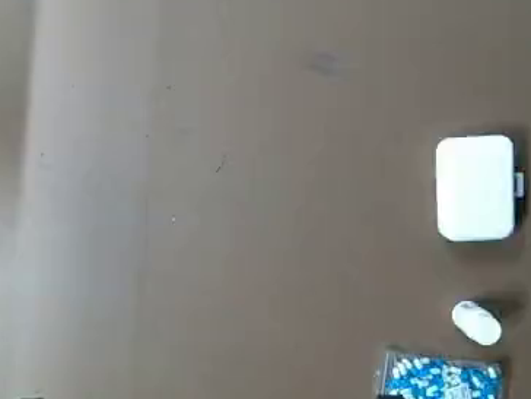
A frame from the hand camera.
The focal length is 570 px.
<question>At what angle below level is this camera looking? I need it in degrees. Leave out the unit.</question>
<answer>84</answer>
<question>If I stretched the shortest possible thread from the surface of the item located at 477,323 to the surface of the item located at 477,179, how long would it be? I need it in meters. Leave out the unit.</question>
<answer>0.07</answer>
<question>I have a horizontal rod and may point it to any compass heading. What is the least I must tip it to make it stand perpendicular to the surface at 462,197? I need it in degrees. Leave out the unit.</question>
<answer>74</answer>
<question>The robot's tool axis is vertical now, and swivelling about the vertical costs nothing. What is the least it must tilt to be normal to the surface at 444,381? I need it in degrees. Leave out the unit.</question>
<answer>7</answer>
